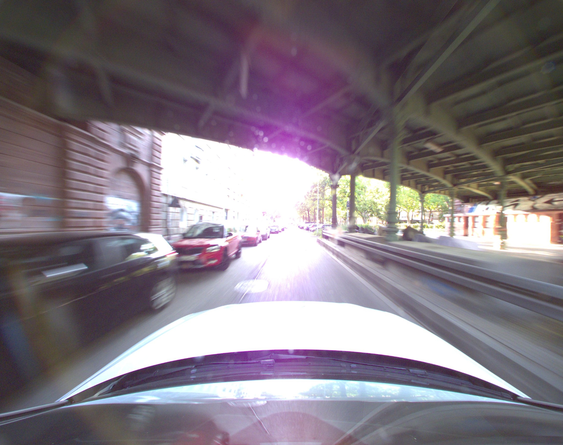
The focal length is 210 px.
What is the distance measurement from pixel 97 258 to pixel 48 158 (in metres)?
5.89

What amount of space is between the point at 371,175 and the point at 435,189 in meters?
8.79

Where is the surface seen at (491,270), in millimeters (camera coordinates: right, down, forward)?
(2655, 625, 2719)

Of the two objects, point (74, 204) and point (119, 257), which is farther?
point (74, 204)

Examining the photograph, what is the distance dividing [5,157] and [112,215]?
4.06 m

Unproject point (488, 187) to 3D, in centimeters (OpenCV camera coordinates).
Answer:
(2275, -374, 2360)

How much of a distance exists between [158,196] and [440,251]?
41.1ft

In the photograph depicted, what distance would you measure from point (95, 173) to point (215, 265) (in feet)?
19.5

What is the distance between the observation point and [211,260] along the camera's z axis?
20.8 ft

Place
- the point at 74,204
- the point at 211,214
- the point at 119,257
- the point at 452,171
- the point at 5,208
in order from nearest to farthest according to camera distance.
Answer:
1. the point at 119,257
2. the point at 5,208
3. the point at 74,204
4. the point at 452,171
5. the point at 211,214

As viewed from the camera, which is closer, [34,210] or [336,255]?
[34,210]

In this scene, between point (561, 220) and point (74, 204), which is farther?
point (561, 220)

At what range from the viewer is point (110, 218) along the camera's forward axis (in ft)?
29.9

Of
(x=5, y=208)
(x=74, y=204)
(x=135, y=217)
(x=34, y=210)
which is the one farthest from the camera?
(x=135, y=217)

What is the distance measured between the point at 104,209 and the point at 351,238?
31.5 feet

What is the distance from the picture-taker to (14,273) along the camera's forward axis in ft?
9.17

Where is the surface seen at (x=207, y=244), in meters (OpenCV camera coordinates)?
(-2.37, 0.70, 6.43)

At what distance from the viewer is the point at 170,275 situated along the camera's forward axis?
13.4 ft

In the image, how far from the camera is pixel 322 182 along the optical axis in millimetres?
26758

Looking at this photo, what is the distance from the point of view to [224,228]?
306 inches

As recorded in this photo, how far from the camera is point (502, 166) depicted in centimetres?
1365

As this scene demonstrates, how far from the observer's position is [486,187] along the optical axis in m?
23.6

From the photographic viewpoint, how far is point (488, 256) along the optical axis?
117 inches
